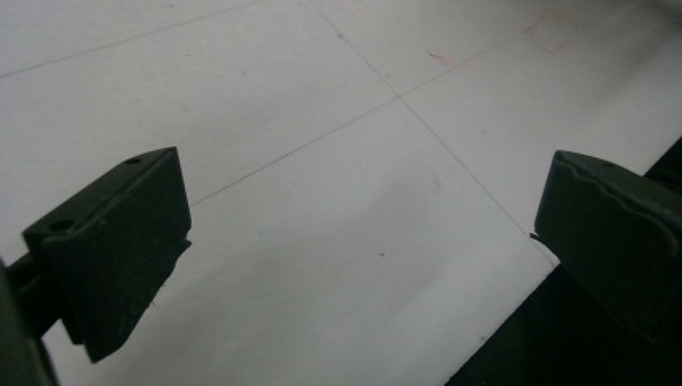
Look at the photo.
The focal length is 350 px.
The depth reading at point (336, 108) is 166 mm.
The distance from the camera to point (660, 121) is 206 mm.
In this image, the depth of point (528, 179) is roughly 168 mm.
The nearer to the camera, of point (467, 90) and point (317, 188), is point (317, 188).
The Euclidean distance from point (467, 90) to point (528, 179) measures 57 mm.
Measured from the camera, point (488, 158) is 170 mm away.
